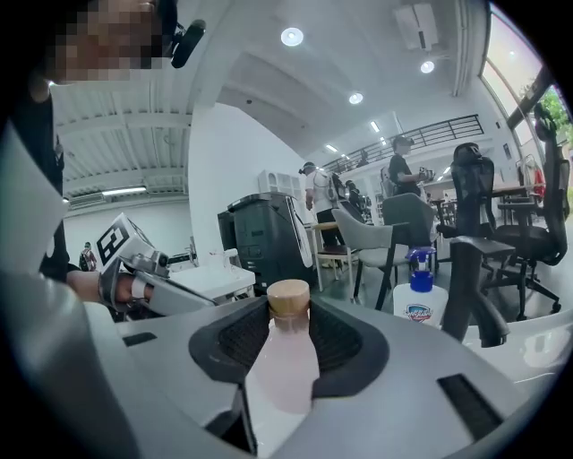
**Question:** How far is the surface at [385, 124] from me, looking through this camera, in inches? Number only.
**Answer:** 165.5

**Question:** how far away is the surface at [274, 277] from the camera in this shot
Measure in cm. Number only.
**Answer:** 110.2

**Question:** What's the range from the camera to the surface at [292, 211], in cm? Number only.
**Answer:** 131.0

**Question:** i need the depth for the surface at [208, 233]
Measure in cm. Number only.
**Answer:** 119.8

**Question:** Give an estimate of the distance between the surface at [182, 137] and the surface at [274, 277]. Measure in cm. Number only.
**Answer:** 274.5

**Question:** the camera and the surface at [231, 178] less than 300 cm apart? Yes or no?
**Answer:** yes

